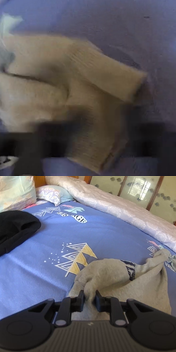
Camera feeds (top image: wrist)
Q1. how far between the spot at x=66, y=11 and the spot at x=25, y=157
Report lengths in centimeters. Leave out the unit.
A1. 23.7

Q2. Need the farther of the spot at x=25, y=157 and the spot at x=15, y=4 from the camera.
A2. spot at x=15, y=4

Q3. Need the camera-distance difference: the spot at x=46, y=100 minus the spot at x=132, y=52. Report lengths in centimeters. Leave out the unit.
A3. -3.0

